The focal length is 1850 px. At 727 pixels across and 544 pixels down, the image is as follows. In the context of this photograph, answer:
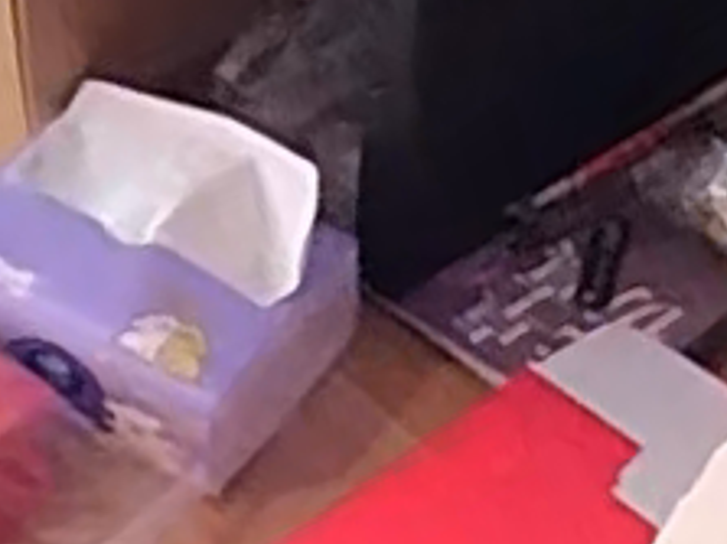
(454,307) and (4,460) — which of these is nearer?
(4,460)

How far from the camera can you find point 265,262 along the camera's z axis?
0.662 m

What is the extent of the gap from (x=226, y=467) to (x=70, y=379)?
63 millimetres

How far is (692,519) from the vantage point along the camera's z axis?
22.8cm

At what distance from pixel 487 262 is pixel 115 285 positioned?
15.9cm

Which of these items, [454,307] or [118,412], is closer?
[118,412]

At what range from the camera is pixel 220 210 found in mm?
666

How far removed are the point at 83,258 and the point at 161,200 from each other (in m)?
0.036

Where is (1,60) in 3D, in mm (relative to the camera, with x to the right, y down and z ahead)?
(-141, -82, 724)

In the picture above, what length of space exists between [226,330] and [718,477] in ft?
1.355

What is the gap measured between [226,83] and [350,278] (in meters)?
0.125

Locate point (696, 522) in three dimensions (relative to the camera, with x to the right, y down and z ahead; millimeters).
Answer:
(41, 31, 228)

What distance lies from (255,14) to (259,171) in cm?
11.6

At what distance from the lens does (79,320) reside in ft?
2.109

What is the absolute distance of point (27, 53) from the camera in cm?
72.5

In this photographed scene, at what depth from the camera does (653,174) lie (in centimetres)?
72.3

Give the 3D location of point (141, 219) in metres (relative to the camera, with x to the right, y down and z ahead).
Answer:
(-0.080, -0.019, 0.671)

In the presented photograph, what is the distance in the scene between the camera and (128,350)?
2.086 ft

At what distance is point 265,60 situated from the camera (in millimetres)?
768

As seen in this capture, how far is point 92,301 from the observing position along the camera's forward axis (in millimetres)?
644
